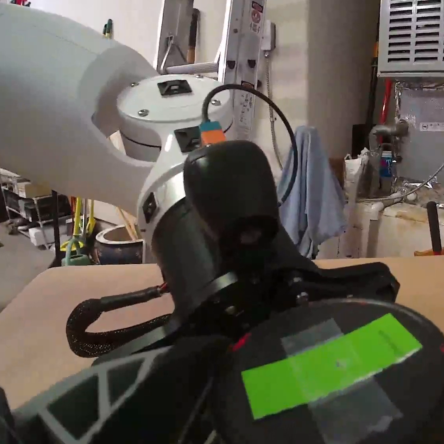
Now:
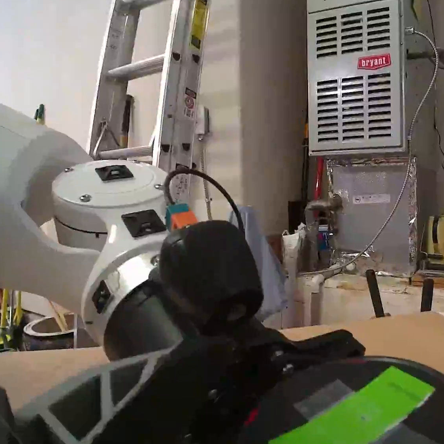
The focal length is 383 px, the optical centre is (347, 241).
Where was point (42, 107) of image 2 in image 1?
[110, 22]
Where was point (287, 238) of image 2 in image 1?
[349, 163]
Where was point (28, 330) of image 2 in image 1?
[100, 238]
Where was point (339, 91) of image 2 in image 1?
[414, 7]
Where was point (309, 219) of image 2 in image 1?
[373, 144]
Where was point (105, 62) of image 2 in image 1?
out of view
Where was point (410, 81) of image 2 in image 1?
out of view
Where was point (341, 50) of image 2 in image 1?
out of view
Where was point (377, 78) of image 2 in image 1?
out of view
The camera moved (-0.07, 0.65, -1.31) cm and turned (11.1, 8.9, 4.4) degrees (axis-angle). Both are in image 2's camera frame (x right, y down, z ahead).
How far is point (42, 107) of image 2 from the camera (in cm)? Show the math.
Match in image 1: (110, 22)
Lens distortion: too large to triangulate
Estimated depth ≈ 187.1 cm
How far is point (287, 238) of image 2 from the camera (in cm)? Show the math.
Match in image 1: (349, 163)
Lens distortion: small
With the camera's turn undone = (349, 163) rotated by (-11.1, -8.9, -4.4) degrees = (286, 240)
Disparity in y = 240 - 238 = 2 px, too small to triangulate
Estimated depth ≈ 152.1 cm
